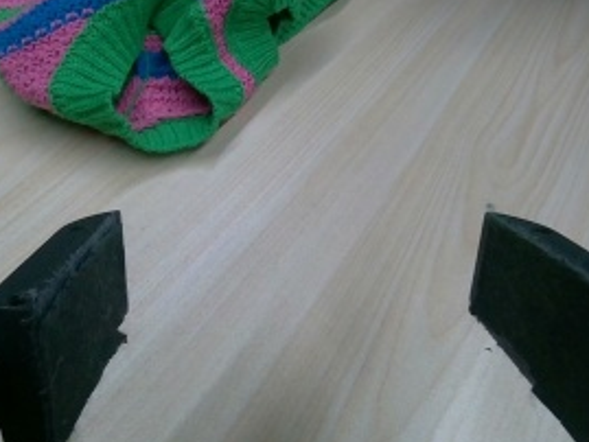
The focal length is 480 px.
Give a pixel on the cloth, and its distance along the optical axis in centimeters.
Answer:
(156, 31), 21cm
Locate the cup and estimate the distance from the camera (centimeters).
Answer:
not in view
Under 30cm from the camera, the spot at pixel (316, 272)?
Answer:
yes
